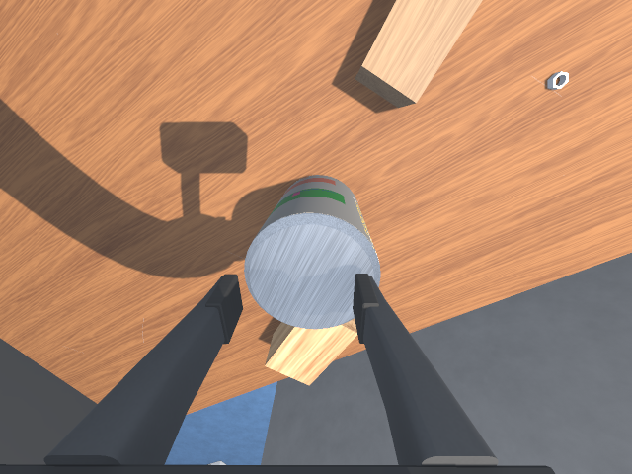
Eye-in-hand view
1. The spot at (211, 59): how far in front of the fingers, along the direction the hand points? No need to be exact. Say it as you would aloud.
five inches
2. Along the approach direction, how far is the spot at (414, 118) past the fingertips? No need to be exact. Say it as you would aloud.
five inches
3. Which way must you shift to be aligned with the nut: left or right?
right
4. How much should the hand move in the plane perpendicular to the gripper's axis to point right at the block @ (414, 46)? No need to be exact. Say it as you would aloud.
three inches to the right, five inches up
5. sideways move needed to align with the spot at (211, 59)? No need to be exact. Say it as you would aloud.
three inches to the left
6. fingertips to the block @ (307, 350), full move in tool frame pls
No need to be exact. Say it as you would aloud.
zero inches to the right, five inches down, three inches forward
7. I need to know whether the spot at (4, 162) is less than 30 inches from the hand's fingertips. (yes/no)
yes
